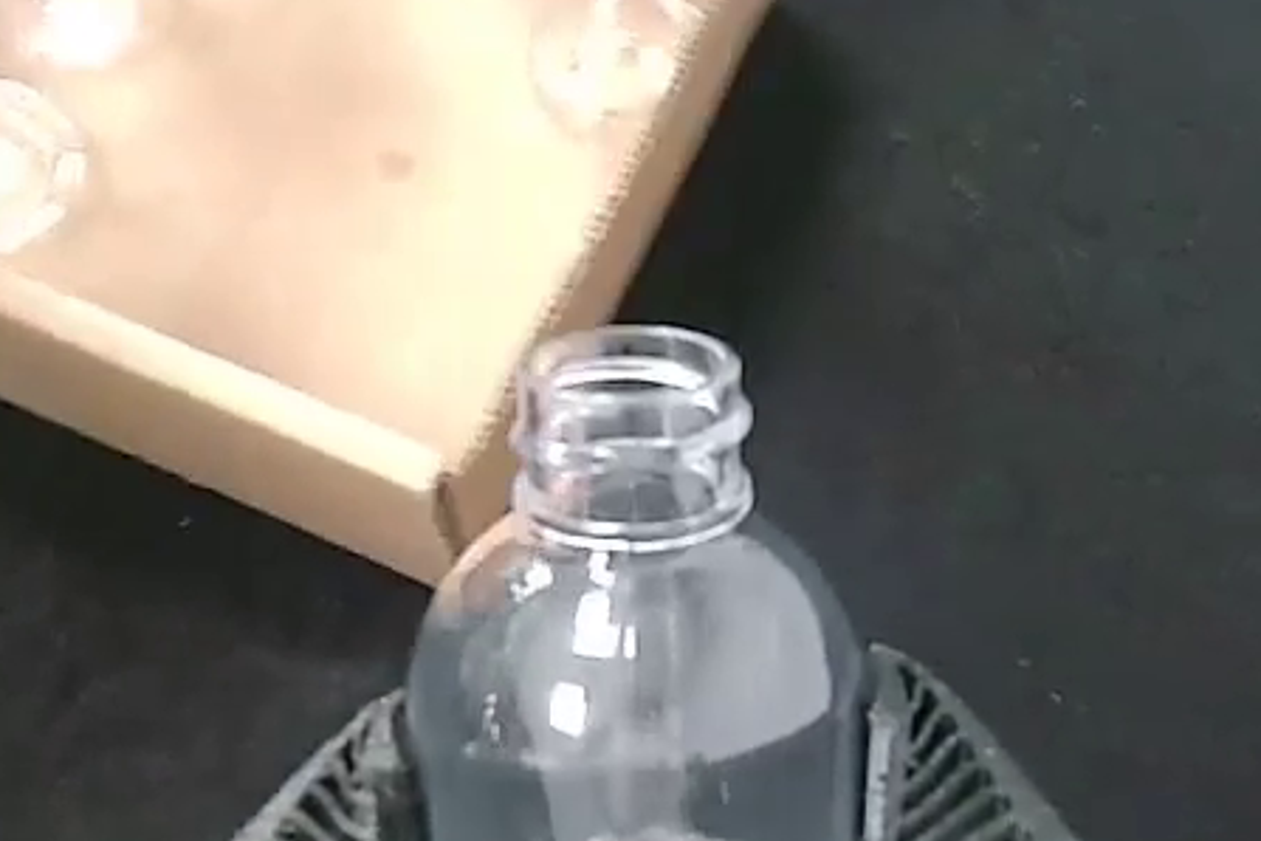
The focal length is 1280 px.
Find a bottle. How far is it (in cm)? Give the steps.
Location: (633, 695)
Opposite edges: (424, 785), (856, 785)
Size in pixels = 856 − 424 = 432 px
Physical size ≈ 4.0 cm
Distance = focal length × physical size / size in pixels = 1280 × 4.0 / 432 = 11.9 cm
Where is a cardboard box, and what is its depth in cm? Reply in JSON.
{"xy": [339, 215], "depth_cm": 24.5}
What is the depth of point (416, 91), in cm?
25.6
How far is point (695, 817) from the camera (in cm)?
11.3
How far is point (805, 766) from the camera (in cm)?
11.7
